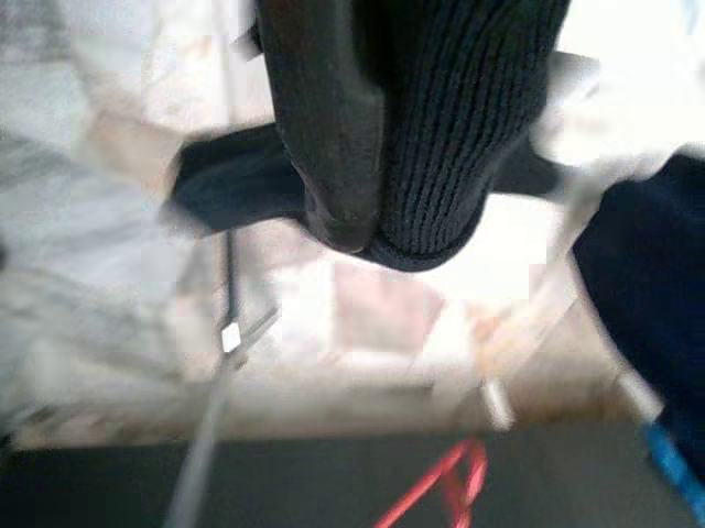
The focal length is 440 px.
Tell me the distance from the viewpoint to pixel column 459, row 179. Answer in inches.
Maybe 2.7 in.

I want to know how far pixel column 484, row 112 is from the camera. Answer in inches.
Depth: 2.4 in.

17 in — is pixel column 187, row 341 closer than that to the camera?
no

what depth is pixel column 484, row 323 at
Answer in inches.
The depth is 41.7 in.

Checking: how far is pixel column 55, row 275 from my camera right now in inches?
That's 35.8 in.

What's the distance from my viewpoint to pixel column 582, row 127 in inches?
The camera is 32.3 in from pixel column 582, row 127.

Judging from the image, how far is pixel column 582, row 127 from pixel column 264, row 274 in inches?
Around 27.4 in.

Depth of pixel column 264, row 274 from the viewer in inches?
It's 37.0 in away.

